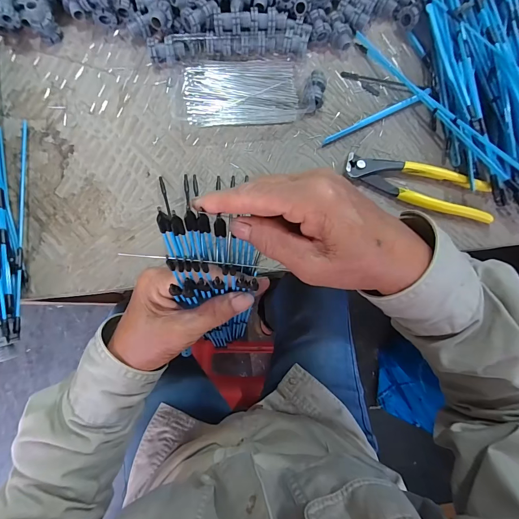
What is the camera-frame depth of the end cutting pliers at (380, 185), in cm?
34.8
